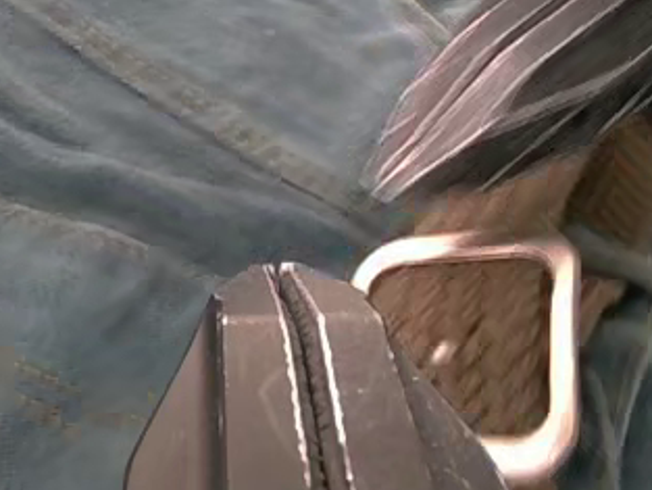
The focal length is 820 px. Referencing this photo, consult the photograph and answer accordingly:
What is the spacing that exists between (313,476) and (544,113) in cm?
9.8

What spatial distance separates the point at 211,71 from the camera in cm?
22.9

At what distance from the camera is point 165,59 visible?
226 millimetres

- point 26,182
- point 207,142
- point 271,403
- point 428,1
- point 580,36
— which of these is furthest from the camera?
point 428,1

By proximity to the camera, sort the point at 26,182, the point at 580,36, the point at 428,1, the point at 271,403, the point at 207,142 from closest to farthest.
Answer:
1. the point at 271,403
2. the point at 580,36
3. the point at 26,182
4. the point at 207,142
5. the point at 428,1

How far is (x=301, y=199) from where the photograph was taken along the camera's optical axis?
200 millimetres

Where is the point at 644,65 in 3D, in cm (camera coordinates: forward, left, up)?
(14.7, -5.4, 3.0)

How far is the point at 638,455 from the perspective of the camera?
190 millimetres

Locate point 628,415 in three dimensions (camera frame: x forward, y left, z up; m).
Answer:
(0.191, -0.066, -0.038)

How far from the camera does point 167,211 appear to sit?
0.184 metres

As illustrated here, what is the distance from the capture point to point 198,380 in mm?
71

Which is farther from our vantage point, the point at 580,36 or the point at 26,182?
the point at 26,182

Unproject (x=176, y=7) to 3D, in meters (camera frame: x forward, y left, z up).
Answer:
(0.245, 0.045, 0.072)

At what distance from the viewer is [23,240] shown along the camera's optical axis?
16.3cm

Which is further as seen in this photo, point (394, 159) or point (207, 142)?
point (207, 142)

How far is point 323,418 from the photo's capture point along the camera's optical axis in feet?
0.220

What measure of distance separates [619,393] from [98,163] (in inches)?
5.06

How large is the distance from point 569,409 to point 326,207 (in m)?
0.081

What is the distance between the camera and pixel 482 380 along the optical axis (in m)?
0.139

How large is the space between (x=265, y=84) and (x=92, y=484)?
13.1 centimetres

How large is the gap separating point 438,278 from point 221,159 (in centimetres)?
7.3

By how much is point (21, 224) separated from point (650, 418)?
5.77 inches

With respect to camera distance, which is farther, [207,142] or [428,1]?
[428,1]
